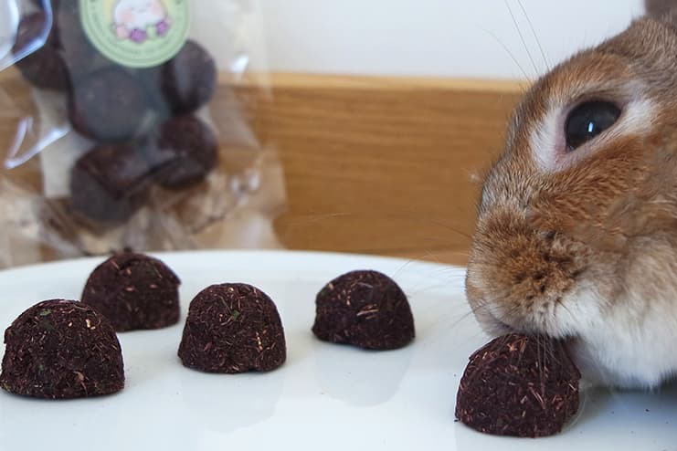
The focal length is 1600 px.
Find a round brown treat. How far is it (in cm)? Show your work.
Pixel: (519, 387)
Edges: (457, 398), (579, 376)
Size in the image = √((579 − 457)² + (398 − 376)²) = 124 px
Physical size ≈ 3.0 cm
Depth = focal length × physical size / size in the image = 1600 × 3.0 / 124 = 38.7 cm
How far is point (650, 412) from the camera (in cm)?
40.6
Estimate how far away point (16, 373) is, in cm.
39.5
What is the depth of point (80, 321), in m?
0.40
